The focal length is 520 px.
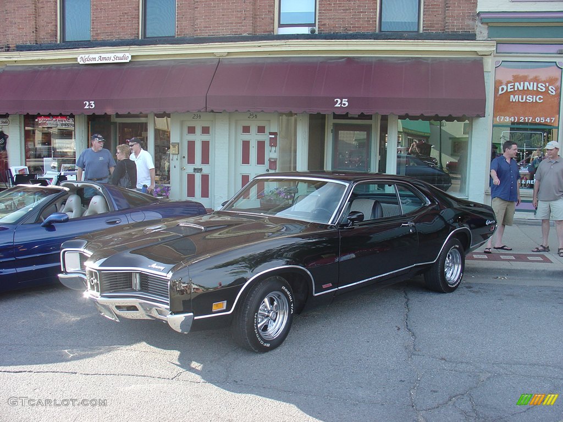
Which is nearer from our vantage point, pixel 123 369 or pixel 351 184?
pixel 123 369

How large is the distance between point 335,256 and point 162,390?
1.91 meters

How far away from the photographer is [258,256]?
13.5 ft

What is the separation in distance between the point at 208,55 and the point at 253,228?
28.0 ft

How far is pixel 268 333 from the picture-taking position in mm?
4312

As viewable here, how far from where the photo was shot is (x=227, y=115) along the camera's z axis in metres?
12.4

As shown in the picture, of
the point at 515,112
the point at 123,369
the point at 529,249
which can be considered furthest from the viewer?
the point at 515,112

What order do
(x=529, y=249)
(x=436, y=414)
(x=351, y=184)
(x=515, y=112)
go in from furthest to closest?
(x=515, y=112) > (x=529, y=249) > (x=351, y=184) > (x=436, y=414)

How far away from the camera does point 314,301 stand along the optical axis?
4.61 meters

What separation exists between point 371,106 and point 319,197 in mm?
6061

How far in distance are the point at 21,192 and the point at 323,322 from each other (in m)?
4.17

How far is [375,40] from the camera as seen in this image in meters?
11.2

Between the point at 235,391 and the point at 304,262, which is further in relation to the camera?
the point at 304,262

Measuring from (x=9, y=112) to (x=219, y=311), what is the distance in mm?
11144

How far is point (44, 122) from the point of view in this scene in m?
13.8

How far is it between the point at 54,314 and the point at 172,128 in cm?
820

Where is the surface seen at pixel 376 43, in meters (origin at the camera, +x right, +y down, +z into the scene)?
(2.05, -3.60, 11.22)

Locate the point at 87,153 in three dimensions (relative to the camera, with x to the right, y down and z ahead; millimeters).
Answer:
(-3472, -1029, 9336)

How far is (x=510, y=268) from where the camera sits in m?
7.36

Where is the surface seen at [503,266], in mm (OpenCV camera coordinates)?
(3174, 791, 7457)

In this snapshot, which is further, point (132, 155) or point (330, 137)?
point (330, 137)

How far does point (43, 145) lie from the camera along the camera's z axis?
13969mm

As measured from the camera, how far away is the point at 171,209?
23.0 ft
